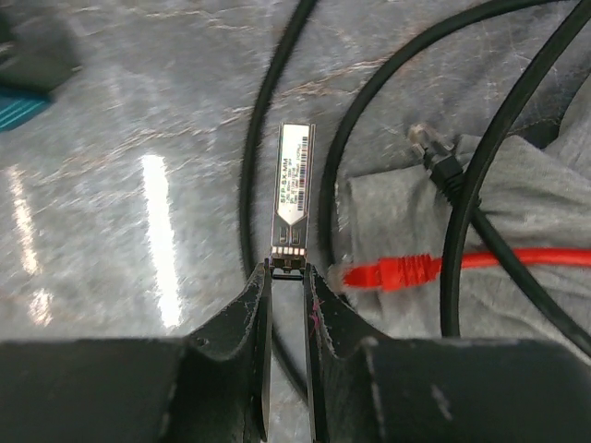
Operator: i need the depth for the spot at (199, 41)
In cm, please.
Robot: 15.6 centimeters
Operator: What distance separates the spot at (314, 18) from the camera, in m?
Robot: 0.153 meters
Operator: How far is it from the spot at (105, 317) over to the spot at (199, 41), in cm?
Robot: 14.4 centimeters
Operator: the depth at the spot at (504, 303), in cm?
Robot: 15.1 centimeters
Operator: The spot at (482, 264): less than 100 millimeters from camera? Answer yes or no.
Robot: no
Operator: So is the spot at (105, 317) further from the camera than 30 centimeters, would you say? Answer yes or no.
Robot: no
